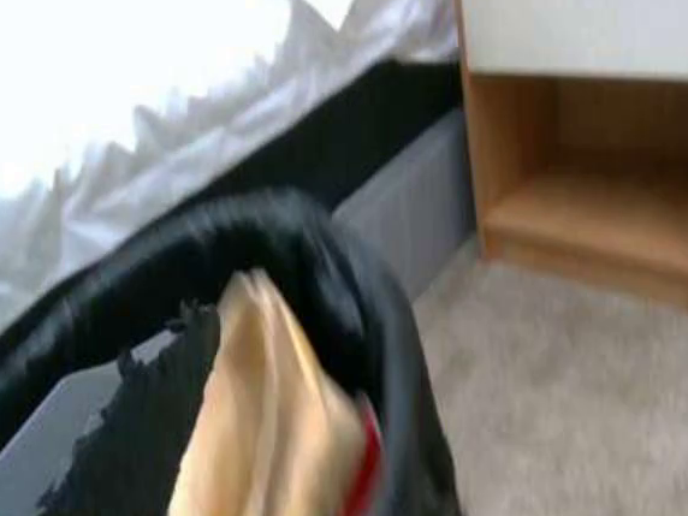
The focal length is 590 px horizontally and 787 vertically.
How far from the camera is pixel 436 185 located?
1040 mm

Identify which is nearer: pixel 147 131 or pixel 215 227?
pixel 215 227

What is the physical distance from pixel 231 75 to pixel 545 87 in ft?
2.24

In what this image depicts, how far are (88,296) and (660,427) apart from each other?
0.65 meters

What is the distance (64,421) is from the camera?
90 mm

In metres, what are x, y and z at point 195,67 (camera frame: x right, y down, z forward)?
(-0.158, -0.153, 0.679)

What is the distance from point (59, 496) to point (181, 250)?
304 millimetres

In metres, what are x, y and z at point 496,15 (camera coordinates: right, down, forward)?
(0.230, -0.274, 0.885)

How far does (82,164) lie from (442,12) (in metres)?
0.57

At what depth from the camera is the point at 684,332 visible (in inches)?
31.35

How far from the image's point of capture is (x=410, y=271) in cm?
101.5

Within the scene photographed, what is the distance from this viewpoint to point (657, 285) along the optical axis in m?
0.85

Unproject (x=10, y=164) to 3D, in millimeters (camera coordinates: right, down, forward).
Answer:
(-291, -60, 563)

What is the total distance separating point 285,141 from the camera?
32.97 inches

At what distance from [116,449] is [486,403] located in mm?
766

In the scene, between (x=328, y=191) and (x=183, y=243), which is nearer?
(x=183, y=243)

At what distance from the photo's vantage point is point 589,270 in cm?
92.6

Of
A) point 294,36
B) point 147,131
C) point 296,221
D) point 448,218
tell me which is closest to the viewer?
point 296,221

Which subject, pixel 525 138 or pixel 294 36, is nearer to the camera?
pixel 294 36

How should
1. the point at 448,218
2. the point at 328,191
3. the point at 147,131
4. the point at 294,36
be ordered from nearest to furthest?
the point at 147,131 → the point at 294,36 → the point at 328,191 → the point at 448,218

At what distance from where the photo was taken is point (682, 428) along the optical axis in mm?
677

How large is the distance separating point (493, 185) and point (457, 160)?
78mm

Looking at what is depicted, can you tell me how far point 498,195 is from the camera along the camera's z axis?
1.07 m
